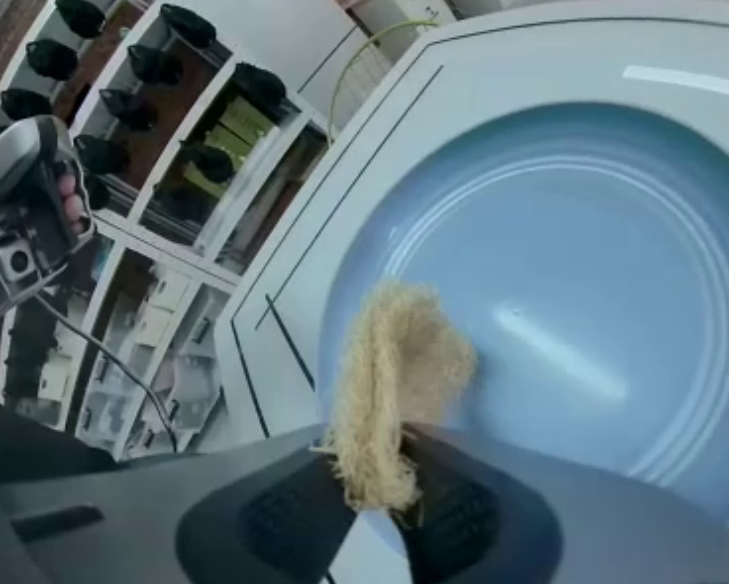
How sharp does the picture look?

Rather soft and slightly blurry.

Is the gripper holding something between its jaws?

Yes, it's holding something tan and frayed-looking.

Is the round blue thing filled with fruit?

No, there is no fruit in it.

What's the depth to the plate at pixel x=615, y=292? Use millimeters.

about 119 mm

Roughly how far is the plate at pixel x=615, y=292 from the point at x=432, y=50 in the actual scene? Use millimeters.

about 406 mm

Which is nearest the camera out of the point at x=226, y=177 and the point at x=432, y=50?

the point at x=432, y=50

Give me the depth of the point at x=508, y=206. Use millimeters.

about 176 mm

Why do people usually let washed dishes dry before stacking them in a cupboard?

To avoid trapped moisture and musty smells.

